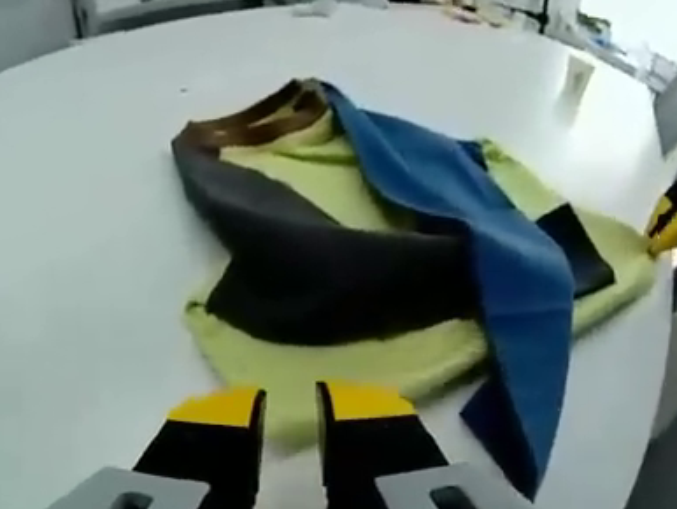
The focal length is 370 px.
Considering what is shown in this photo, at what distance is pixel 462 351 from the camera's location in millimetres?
181

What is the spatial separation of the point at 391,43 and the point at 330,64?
0.27 m

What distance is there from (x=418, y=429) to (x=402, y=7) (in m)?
1.68

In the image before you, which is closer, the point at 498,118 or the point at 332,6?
the point at 498,118

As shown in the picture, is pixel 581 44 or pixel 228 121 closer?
pixel 228 121

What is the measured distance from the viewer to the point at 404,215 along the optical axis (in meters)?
0.27

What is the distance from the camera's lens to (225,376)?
16.9cm

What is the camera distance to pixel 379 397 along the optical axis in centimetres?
10.3

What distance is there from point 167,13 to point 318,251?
110.02 inches

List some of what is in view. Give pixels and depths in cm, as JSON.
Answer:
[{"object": "white table", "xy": [16, 197], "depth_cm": 24.6}, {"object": "garment", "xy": [393, 250], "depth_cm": 18.8}]

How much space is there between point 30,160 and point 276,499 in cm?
39.8

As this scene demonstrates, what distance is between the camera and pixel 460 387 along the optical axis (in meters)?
0.18

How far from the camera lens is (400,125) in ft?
1.12

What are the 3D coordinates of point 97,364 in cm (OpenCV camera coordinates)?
(-12.7, 6.4, 16.4)

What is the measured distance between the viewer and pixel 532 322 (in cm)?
17.6

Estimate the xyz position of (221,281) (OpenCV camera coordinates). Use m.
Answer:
(-0.066, 0.016, 0.204)

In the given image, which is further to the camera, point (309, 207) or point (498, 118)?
point (498, 118)

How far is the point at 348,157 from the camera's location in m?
0.32
